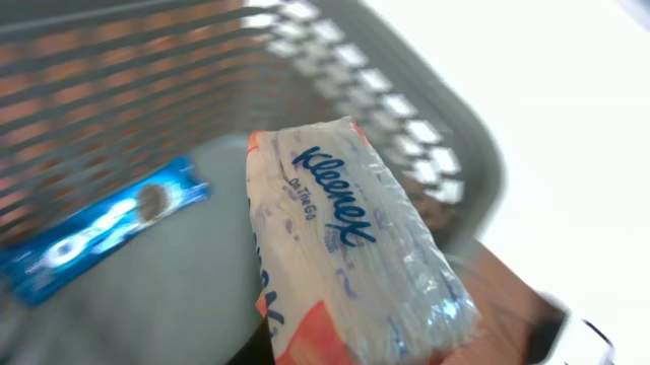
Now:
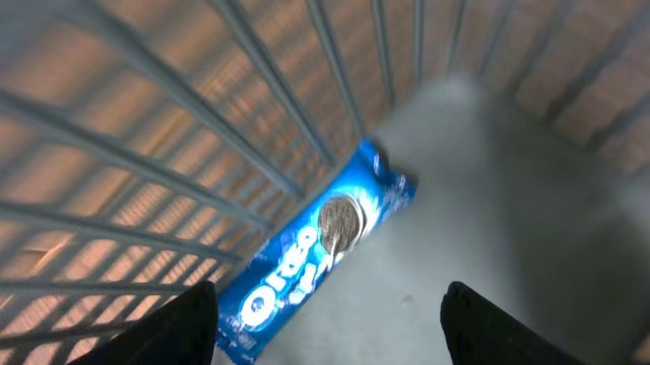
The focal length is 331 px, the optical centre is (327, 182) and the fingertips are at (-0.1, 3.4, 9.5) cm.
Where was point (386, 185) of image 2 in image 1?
[191, 184]
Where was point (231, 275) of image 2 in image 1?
[36, 230]
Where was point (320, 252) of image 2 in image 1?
[132, 217]
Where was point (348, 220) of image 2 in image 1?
[160, 199]
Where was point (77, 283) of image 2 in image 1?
out of view
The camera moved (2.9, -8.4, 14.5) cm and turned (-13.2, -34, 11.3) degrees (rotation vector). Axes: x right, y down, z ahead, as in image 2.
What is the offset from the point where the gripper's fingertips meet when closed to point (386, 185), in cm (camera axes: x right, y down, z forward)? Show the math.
Match in image 1: (191, 184)
Lens distortion: small
Corrected for the turn = (191, 184) rotated by (13.2, 34, -11.3) degrees = (390, 113)
Parallax in y = 113 - 185 = -72 px
Pixels from centre = 113 - 182 = -69 px
Depth = (focal length * move down - pixels from centre * move ahead) / parallax = (331 * (-8.4) - (-69) * 14.5) / (-72) = (-2780.4 - (-1000.5)) / (-72) = -1779.9 / (-72) = 24.7 cm
Right of the camera = (x - centre x) * depth / focal length = (386 - 327) * 24.7 / 331 = 4.4 cm
Down from the camera = (y - centre y) * depth / focal length = (185 - 182) * 24.7 / 331 = 0.2 cm
From the fingertips = (right, down, depth) - fingertips = (4.4, 0.2, 24.7) - (-0.1, 3.4, 9.5) = (4.5, -3.2, 15.2) cm
Between the fingers? no
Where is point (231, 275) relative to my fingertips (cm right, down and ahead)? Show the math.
Match in image 1: (36, 230)
Lens distortion: small
Corrected for the turn = (36, 230) rotated by (13.2, 34, -11.3) degrees = (290, 175)
Parallax in y = 175 - 275 = -100 px
Pixels from centre = 175 - 182 = -7 px
Depth = (focal length * move down - pixels from centre * move ahead) / parallax = (331 * (-8.4) - (-7) * 14.5) / (-100) = (-2780.4 - (-101.5)) / (-100) = -2678.9 / (-100) = 26.8 cm
Right of the camera = (x - centre x) * depth / focal length = (231 - 327) * 26.8 / 331 = -7.8 cm
Down from the camera = (y - centre y) * depth / focal length = (275 - 182) * 26.8 / 331 = 7.5 cm
From the fingertips = (right, down, depth) - fingertips = (-7.8, 7.5, 26.8) - (-0.1, 3.4, 9.5) = (-7.7, 4.1, 17.3) cm
Between the fingers? no
